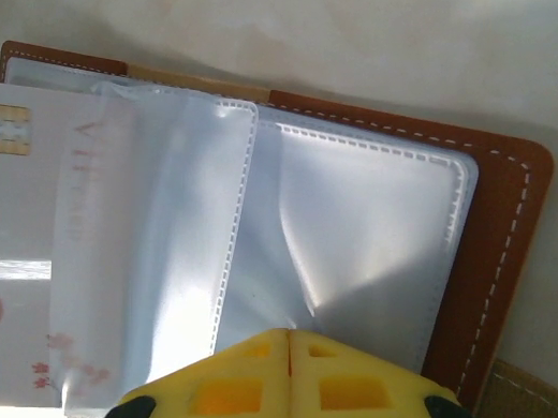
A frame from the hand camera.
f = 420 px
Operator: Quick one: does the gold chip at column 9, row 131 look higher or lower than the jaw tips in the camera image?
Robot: higher
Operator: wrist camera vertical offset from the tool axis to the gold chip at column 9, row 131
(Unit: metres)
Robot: up by 0.045 metres
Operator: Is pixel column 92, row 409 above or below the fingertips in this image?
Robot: below
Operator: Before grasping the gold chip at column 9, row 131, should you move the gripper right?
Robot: no
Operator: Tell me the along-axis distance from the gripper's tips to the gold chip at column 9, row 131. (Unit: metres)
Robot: 0.020 metres
